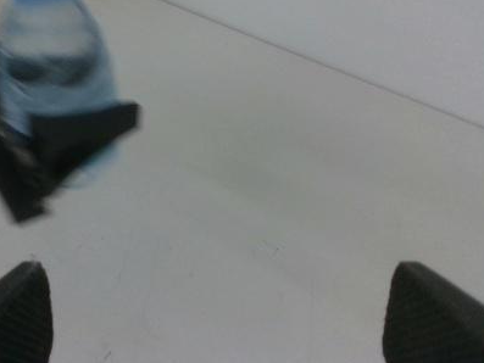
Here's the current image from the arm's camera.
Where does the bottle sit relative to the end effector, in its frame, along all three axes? Left by 0.078 m; up by 0.022 m; forward by 0.186 m.
